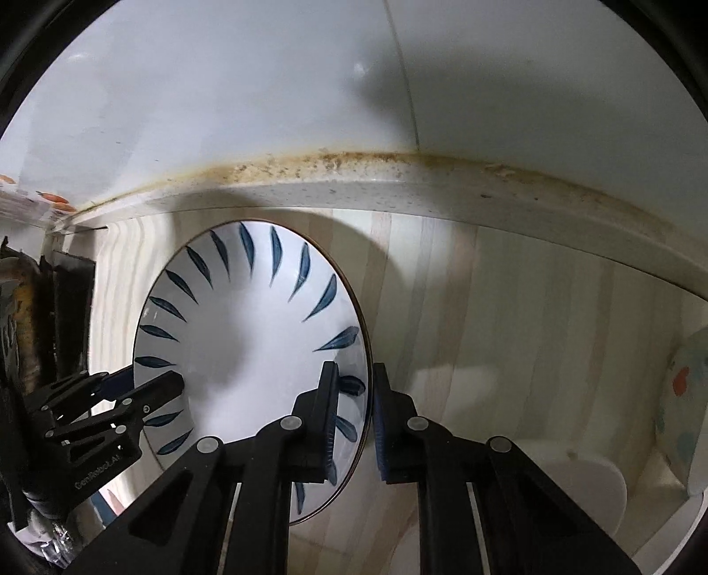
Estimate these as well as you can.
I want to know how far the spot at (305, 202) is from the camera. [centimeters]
14 centimeters
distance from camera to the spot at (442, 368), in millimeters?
124 millimeters
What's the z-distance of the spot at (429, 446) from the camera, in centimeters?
6 centimeters
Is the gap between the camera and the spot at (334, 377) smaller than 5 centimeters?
no
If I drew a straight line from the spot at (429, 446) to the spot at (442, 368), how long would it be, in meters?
0.06 meters
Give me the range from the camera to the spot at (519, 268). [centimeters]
12 centimeters
